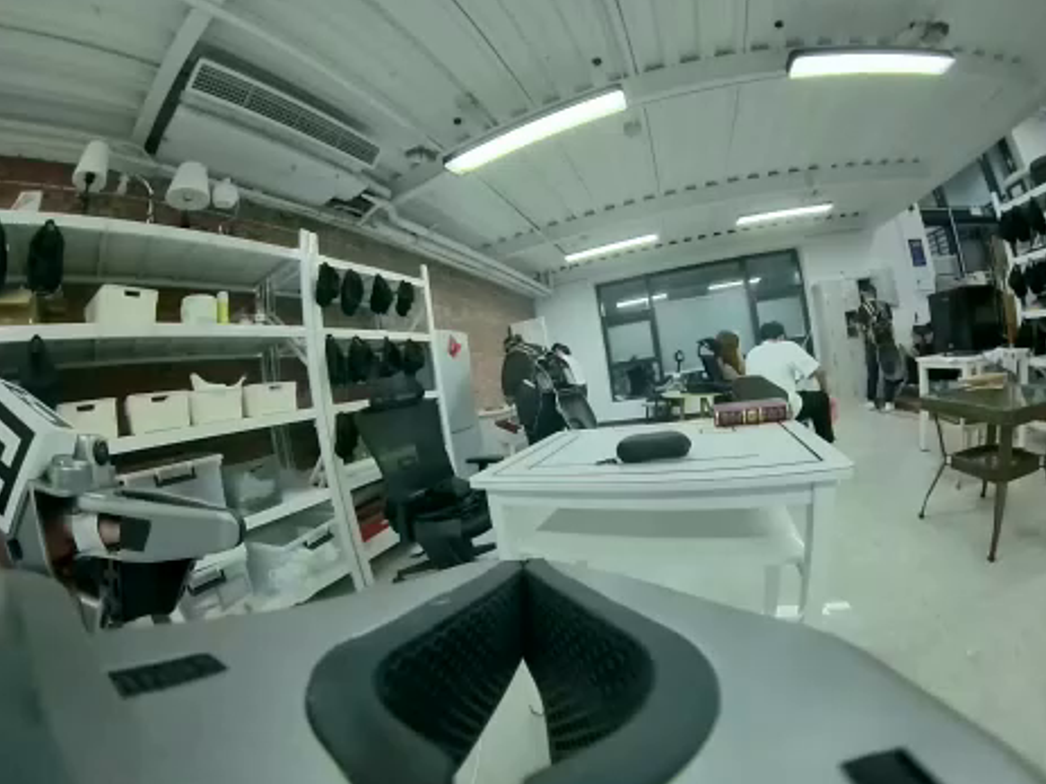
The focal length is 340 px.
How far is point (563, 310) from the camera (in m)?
5.747
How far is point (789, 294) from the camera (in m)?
4.531
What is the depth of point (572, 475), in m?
0.737
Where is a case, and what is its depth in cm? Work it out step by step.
Location: (651, 443)
Edge pixels: (616, 450), (691, 442)
Size in pixels = √((691 − 616)² + (450 − 442)²) = 75 px
True size ≈ 16.6 cm
Depth = focal length × true size / size in pixels = 340 × 16.6 / 75 = 75.3 cm
